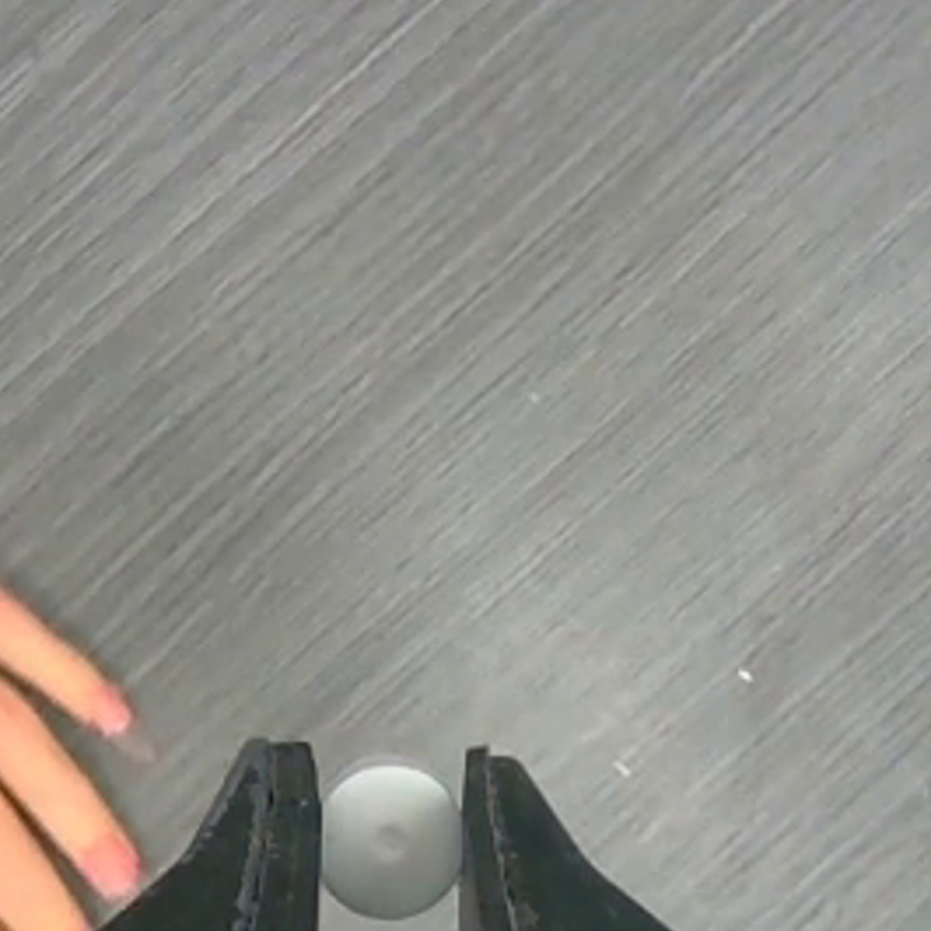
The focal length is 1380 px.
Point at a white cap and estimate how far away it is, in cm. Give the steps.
Location: (390, 838)
Opposite edges: (392, 764), (392, 918)
Size in pixels = 918 − 764 = 154 px
Real size ≈ 1.4 cm
Depth = focal length × real size / size in pixels = 1380 × 1.4 / 154 = 12.5 cm
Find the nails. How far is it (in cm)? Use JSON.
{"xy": [113, 869], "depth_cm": 29.7}
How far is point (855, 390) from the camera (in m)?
0.307
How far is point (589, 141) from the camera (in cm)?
30.4
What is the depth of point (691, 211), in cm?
30.5
